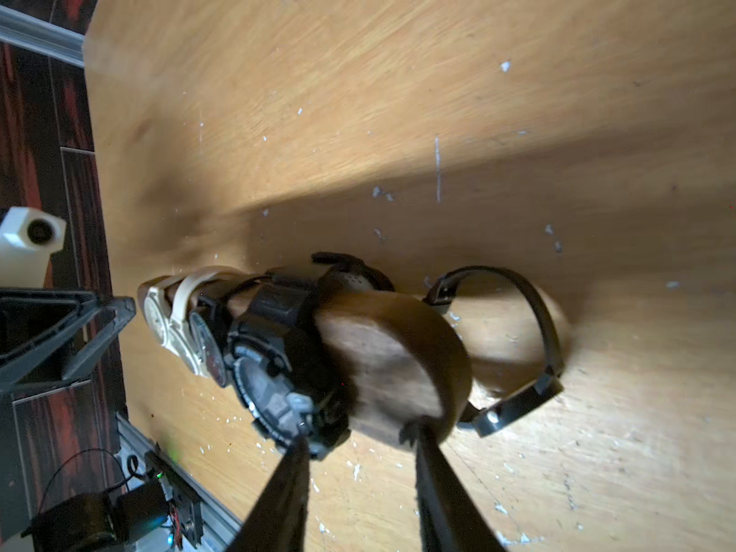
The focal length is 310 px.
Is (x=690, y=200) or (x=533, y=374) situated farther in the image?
(x=533, y=374)

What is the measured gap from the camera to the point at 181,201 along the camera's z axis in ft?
1.186

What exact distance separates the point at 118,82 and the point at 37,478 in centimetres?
69.8

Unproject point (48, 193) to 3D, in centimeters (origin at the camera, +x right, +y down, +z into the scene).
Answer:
(-63.3, -15.1, 58.0)

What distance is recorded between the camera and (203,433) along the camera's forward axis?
1.279 feet

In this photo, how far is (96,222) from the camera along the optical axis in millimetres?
638

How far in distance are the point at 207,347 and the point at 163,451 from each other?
0.493 metres

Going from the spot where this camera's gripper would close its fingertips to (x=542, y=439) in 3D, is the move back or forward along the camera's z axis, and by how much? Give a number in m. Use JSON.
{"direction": "forward", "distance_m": 0.053}

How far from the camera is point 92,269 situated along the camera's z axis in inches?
24.81

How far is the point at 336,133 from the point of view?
0.205 meters

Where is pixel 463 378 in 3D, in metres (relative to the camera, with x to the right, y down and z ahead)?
(0.029, 0.029, 0.097)

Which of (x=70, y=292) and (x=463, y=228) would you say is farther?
(x=70, y=292)

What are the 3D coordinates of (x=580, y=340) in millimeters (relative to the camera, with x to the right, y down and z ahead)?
(89, 25, 135)

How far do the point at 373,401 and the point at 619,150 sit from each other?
0.126 m

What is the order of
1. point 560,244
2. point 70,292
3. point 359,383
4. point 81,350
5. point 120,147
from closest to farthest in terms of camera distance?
1. point 359,383
2. point 560,244
3. point 70,292
4. point 81,350
5. point 120,147

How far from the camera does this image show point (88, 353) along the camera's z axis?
0.770ft

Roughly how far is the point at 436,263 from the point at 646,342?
89 millimetres

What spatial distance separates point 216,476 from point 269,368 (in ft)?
1.234

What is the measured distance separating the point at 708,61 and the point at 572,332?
97mm

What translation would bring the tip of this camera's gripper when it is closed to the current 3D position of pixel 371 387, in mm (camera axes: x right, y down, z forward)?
(5, -16, 5)

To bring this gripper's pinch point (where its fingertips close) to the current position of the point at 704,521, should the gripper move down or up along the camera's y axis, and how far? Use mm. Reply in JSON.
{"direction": "down", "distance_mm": 33}

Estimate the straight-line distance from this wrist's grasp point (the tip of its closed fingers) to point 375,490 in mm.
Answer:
148

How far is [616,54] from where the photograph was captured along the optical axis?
0.392ft

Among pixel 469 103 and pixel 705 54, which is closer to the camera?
pixel 705 54

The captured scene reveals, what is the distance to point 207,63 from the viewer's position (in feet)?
0.977

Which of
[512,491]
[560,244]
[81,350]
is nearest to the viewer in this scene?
[560,244]

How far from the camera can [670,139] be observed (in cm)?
11.3
